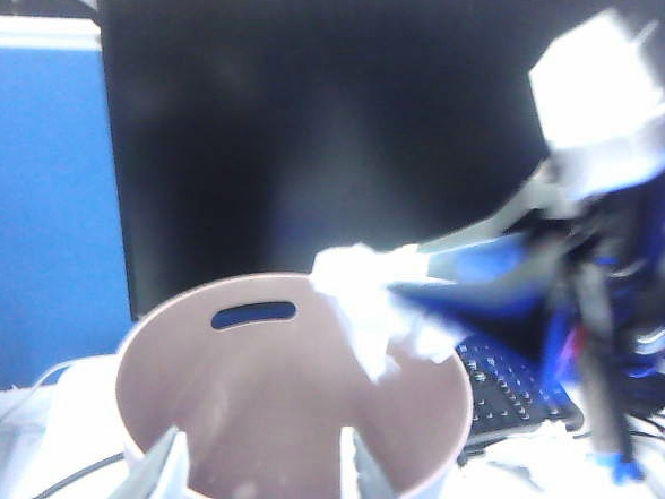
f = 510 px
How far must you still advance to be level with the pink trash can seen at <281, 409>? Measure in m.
0.221m along the approach axis.
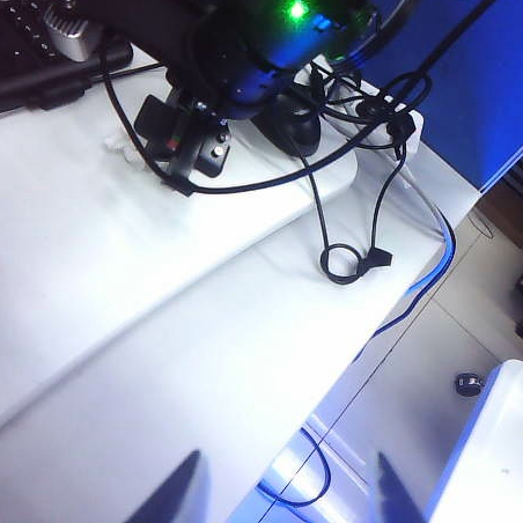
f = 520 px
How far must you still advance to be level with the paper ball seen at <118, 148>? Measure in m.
0.341m along the approach axis.
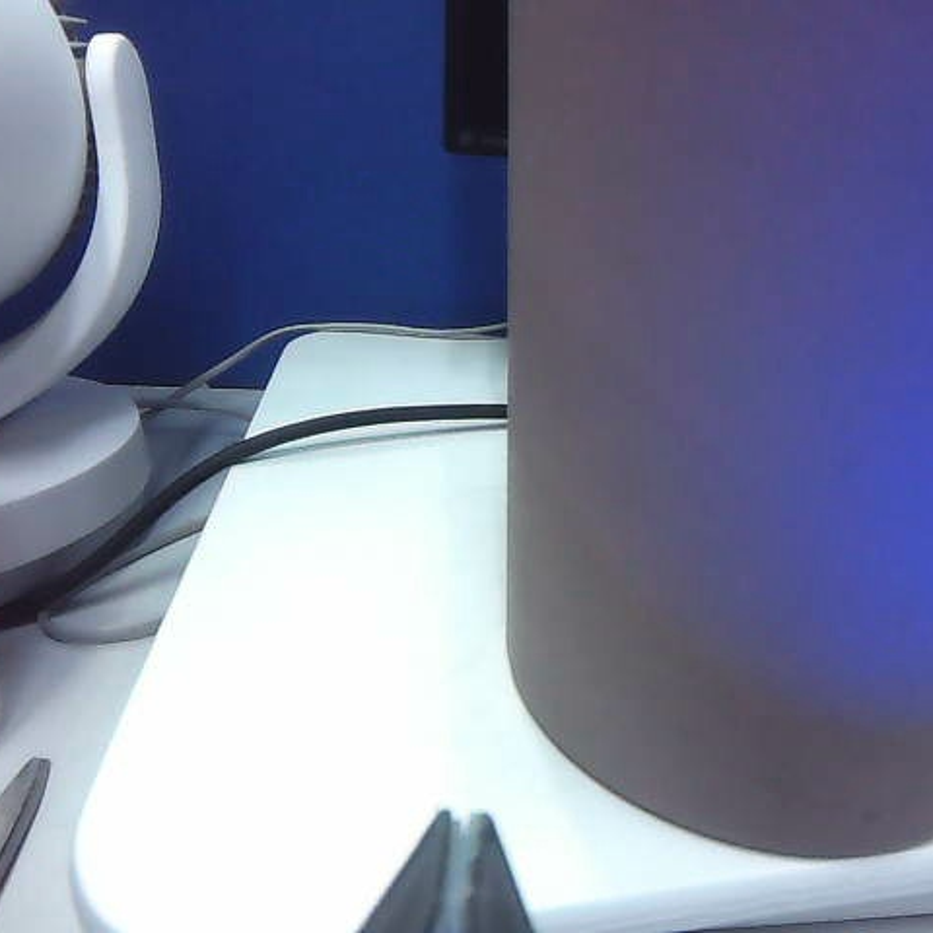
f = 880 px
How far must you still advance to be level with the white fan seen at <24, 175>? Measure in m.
0.277m along the approach axis.
